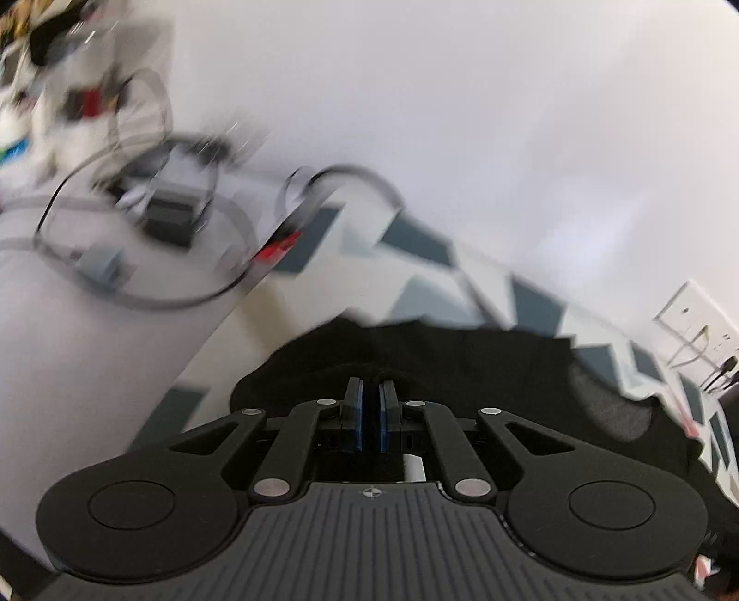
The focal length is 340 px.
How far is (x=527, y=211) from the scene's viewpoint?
0.407 meters

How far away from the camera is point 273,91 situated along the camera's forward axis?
381 mm

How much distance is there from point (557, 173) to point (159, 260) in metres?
0.460

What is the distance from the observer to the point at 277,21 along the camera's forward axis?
311 mm

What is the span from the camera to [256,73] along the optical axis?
36.5 cm

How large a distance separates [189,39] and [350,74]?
0.827 ft

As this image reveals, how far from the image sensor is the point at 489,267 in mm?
453

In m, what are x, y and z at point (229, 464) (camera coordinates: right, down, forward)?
(-0.032, 0.035, 0.066)

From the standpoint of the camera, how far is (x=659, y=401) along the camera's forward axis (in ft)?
1.238

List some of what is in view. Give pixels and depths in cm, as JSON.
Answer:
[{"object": "sweater", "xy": [530, 370], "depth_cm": 33.5}, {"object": "black power adapter", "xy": [170, 213], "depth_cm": 29.4}]

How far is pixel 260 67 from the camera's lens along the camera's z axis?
0.358m

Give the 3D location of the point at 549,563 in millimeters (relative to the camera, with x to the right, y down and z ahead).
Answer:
(28, 41, 38)

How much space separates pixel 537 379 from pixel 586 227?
0.226 m

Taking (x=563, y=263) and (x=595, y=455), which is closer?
(x=595, y=455)

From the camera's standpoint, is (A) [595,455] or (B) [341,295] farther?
(B) [341,295]

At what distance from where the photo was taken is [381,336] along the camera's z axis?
30.4cm

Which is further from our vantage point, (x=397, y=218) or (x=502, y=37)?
(x=397, y=218)

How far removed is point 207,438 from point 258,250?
1.007 feet
